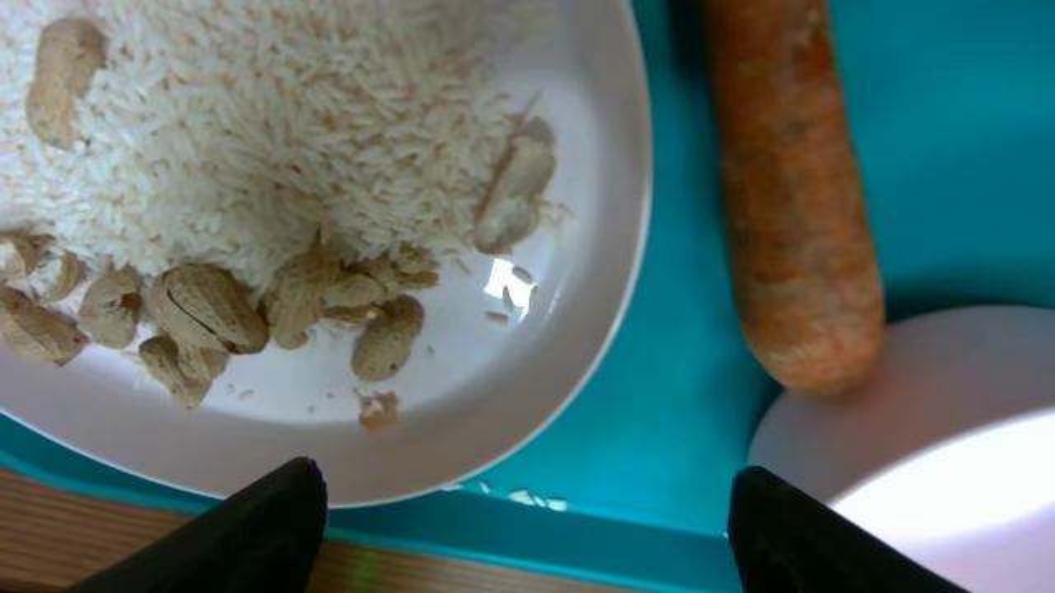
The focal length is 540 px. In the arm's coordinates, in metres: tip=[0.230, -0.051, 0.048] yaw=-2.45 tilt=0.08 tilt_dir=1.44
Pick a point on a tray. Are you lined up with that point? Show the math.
Tray: pixel (638, 455)
Where the gripper would land: (537, 341)
Offset right in the image ~ 0.032 m
Offset up in the image ~ -0.048 m
Image right, in the arm's axes = (cos(yaw), sin(yaw)) = (cos(-2.45), sin(-2.45)) = (-0.770, -0.638)
Image up, in the arm's axes = (-sin(yaw), cos(yaw)) = (0.638, -0.770)
Move = offset right * image right + offset up * image up = 0.032 * (-0.770, -0.638) + (-0.048) * (0.638, -0.770) = (-0.055, 0.017) m
Goal = tip + move = (0.230, -0.051) + (-0.055, 0.017) = (0.175, -0.034) m
Length of the move = sqrt((-0.055)**2 + 0.017**2) = 0.058 m
Lined up (within 0.02 m)? 0.058 >= 0.02, so no
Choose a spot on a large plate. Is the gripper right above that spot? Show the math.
Large plate: pixel (485, 389)
Where the gripper would land: (537, 341)
Offset right in the image ~ -0.014 m
Offset up in the image ~ -0.018 m
Image right, in the arm's axes = (cos(yaw), sin(yaw)) = (cos(-2.45), sin(-2.45)) = (-0.770, -0.638)
Image up, in the arm's axes = (-sin(yaw), cos(yaw)) = (0.638, -0.770)
Move = offset right * image right + offset up * image up = -0.014 * (-0.770, -0.638) + (-0.018) * (0.638, -0.770) = (-0.001, 0.023) m
Goal = tip + move = (0.230, -0.051) + (-0.001, 0.023) = (0.229, -0.028) m
Length of the move = sqrt((-0.001)**2 + 0.023**2) = 0.023 m
Lined up (within 0.02 m)? 0.023 >= 0.02, so no
